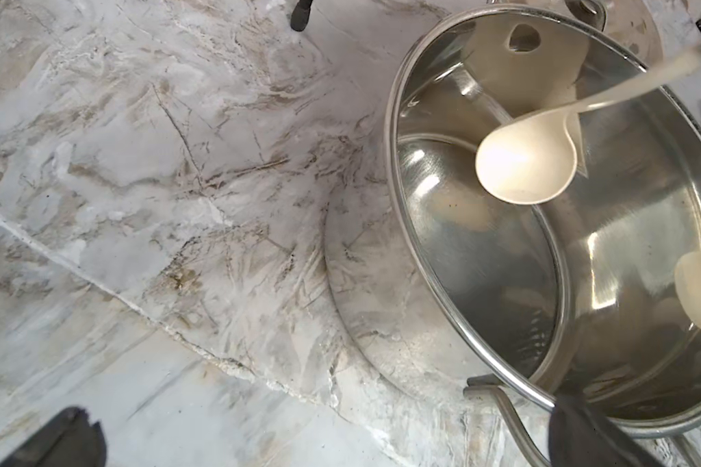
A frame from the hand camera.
**tool tip to the pot at pixel 491,298, distance please
A. 7.6 centimetres
B. 16.7 centimetres
C. 36.5 centimetres**
C. 36.5 centimetres

**How far is it from the fingertips to the spoon at pixel 528,150?
A. 16.9 centimetres
B. 30.7 centimetres**
B. 30.7 centimetres

